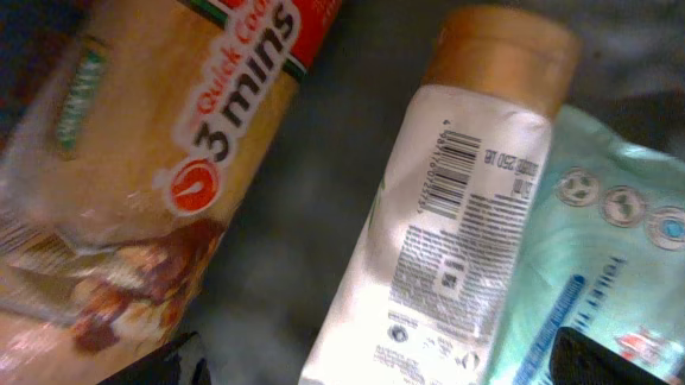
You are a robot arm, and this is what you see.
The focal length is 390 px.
Fingertips: closer than 2 in to the green packet at pixel (642, 238)? no
